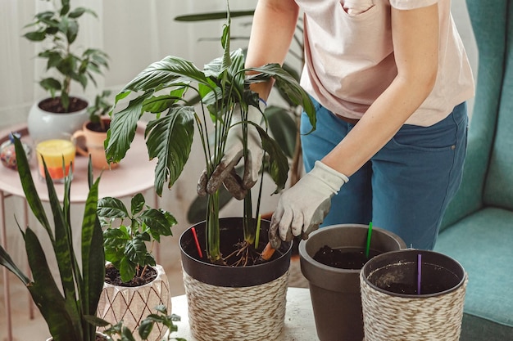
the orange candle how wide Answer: 0.09 metres.
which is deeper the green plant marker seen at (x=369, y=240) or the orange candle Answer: The orange candle.
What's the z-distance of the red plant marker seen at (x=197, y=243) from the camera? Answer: 2.07 metres.
